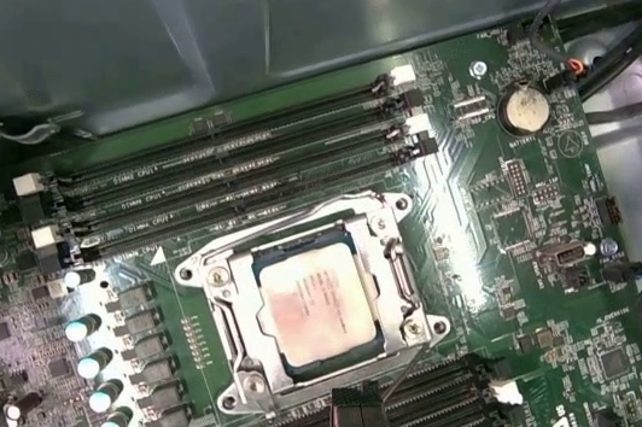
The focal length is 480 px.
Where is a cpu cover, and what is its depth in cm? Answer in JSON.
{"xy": [395, 288], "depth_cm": 19.9}
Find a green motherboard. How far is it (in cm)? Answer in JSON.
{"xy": [525, 264], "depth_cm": 21.4}
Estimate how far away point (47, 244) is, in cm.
17.1
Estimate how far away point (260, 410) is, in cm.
19.6
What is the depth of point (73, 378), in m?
0.189
